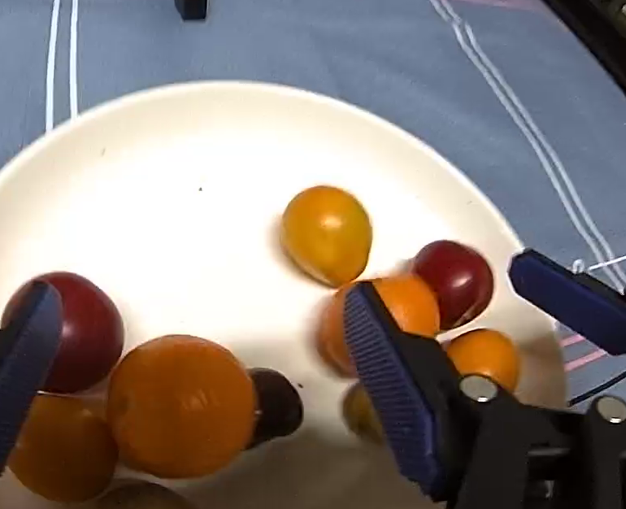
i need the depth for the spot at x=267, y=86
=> approx. 232 millimetres
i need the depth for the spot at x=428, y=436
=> approx. 82 millimetres
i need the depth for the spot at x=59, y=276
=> approx. 146 millimetres
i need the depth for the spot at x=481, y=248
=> approx. 240 millimetres
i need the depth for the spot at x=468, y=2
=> approx. 412 millimetres
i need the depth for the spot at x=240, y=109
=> approx. 228 millimetres
